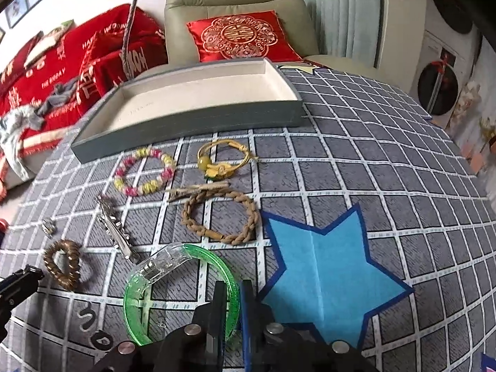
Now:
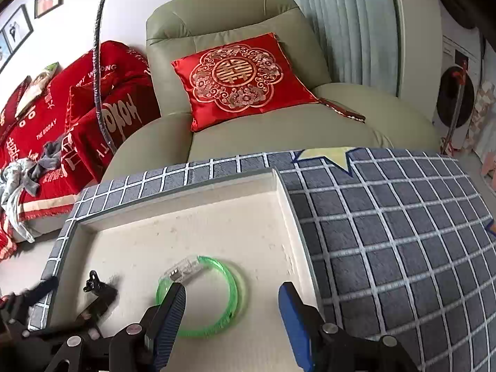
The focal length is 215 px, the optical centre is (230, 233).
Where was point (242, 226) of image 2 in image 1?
[243, 82]
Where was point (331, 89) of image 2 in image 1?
[317, 57]
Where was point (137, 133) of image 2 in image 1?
[152, 69]
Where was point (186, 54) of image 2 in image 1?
[199, 18]
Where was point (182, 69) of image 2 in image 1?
[195, 28]
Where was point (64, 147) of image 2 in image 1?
[83, 78]
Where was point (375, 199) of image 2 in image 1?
[328, 83]
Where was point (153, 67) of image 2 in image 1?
[168, 26]
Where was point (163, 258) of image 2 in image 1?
[191, 92]
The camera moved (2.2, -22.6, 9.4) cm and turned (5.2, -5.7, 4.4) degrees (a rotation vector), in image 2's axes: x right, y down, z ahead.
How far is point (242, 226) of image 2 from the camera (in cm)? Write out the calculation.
In image 1: (243, 82)
Lens distortion: too large to triangulate
Depth by eye ≈ 22.7 cm
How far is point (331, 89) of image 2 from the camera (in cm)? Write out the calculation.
In image 1: (317, 57)
Lens distortion: too large to triangulate
Depth by eye ≈ 58.9 cm
